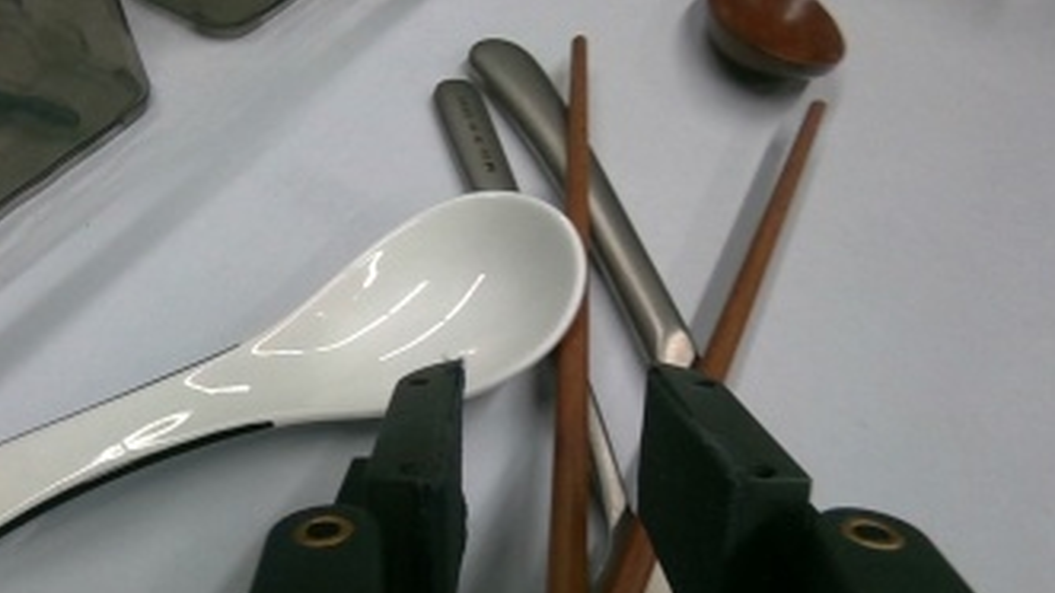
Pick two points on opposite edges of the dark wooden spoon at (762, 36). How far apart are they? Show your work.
True size ≈ 3.7 cm
Edge pixels: (712, 36), (839, 36)
Size in pixels = 839 - 712 = 127 px
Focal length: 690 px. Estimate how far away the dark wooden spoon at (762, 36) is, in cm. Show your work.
Distance = focal length * true size / size in pixels = 690 * 3.7 / 127 = 20.1 cm
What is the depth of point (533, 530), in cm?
13.0
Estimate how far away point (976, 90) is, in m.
0.219
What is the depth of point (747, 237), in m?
0.175
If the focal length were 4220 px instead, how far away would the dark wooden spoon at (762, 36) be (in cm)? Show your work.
Distance = focal length * true size / size in pixels = 4220 * 3.7 / 127 = 122.9 cm
